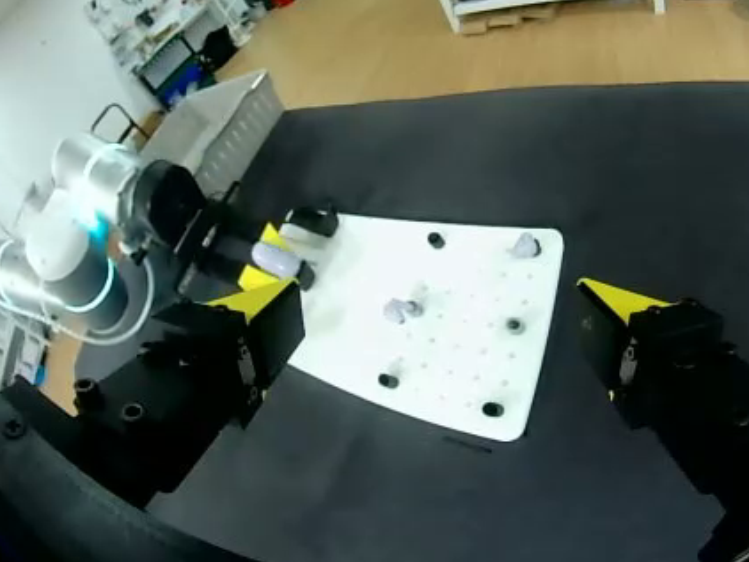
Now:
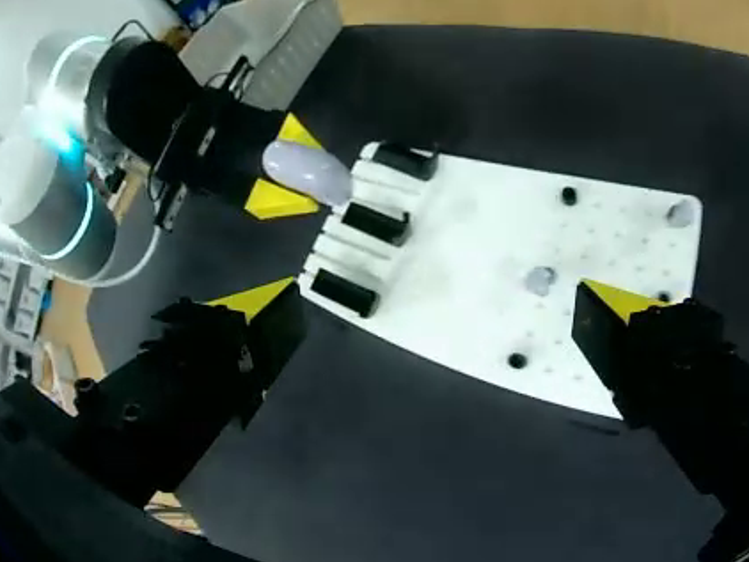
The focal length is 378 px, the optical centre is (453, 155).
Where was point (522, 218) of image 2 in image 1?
[398, 262]
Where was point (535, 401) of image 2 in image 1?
[409, 418]
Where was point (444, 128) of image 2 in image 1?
[348, 193]
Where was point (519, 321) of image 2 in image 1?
[393, 348]
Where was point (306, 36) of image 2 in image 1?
[249, 122]
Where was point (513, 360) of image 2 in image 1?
[383, 380]
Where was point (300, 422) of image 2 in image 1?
[237, 442]
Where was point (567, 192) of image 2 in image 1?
[432, 237]
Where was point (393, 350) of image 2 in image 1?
[298, 374]
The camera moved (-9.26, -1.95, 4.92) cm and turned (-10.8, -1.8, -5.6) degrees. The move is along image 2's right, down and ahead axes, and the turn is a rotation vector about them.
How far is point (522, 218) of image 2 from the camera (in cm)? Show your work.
In image 1: (398, 262)
Lens distortion: small
Without the rotation = (398, 262) rotated by (10.8, 1.8, 5.6) degrees = (405, 183)
Disparity in x = 405 − 522 = -117 px
Pixels from centre = 405 − 453 = -48 px
Depth = (focal length × move right − pixels from centre × move ahead) ÷ disparity = (378 × (-9.26) − (-48) × 4.92) ÷ (-117) = (-3500.28 − (-236.16)) ÷ (-117) = -3264.12 ÷ (-117) = 27.9 cm
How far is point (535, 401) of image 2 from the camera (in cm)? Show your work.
In image 1: (409, 418)
Lens distortion: too large to triangulate
Estimated depth ≈ 20.1 cm
